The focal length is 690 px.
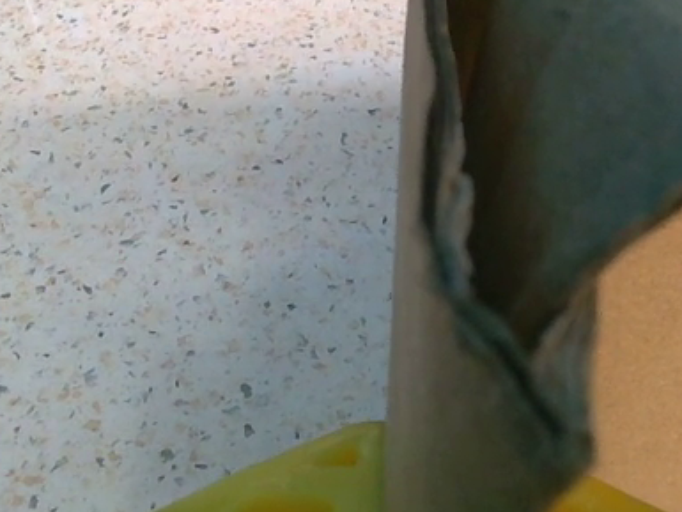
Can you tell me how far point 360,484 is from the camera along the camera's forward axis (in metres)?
0.074

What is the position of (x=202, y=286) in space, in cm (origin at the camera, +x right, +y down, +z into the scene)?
(-4.3, 0.9, 22.3)

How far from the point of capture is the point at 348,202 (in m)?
0.242

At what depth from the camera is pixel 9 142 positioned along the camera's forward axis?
0.837ft

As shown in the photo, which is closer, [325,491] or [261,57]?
[325,491]

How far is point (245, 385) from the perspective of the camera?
206 millimetres

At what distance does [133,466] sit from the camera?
0.193 meters

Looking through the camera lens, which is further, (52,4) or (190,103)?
(52,4)

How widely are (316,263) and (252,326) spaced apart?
0.030m

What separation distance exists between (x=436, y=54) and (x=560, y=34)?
0.044 ft

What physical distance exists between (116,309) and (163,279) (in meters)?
0.017

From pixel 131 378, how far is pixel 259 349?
0.037 meters

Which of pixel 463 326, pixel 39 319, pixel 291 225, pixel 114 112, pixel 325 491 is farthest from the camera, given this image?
pixel 114 112

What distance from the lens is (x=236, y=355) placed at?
21.1 centimetres

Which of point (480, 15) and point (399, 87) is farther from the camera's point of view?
point (399, 87)

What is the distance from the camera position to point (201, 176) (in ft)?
0.813

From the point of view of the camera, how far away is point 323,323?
0.711 ft

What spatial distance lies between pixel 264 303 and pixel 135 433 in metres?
0.052

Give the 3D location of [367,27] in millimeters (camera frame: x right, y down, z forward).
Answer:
(12, -100, 296)

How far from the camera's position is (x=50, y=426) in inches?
7.82

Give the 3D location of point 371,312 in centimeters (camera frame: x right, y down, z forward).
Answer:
(1.0, 1.8, 21.9)

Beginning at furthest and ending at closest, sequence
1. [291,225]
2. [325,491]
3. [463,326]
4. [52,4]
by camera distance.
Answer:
[52,4]
[291,225]
[325,491]
[463,326]

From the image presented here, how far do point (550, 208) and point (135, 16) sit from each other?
0.275 metres
